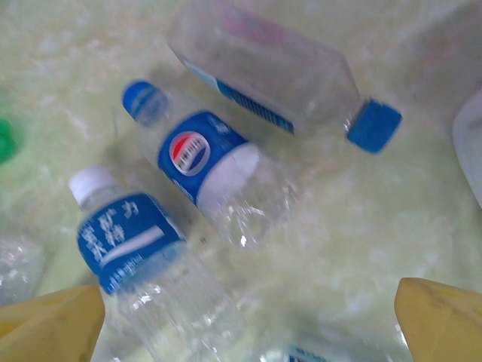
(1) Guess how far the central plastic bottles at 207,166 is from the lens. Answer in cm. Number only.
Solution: 17.6
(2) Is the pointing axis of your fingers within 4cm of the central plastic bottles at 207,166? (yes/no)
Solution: yes
